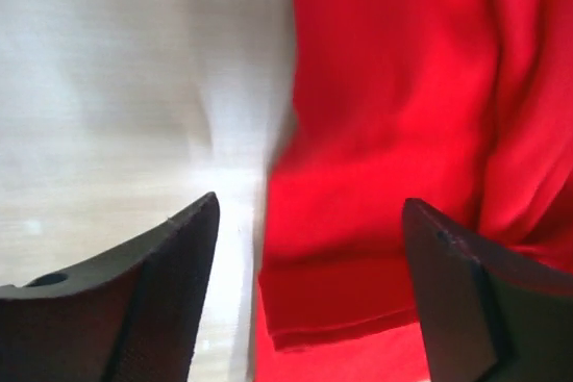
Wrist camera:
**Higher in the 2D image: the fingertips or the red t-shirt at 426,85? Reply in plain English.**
The red t-shirt at 426,85 is higher in the 2D image.

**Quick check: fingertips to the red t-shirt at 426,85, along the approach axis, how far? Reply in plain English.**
I'd say 3.7 centimetres.

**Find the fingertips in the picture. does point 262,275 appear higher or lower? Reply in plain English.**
Point 262,275 is lower in the picture.

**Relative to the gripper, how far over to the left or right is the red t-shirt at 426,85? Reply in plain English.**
4.3 centimetres to the right to line up with the red t-shirt at 426,85.

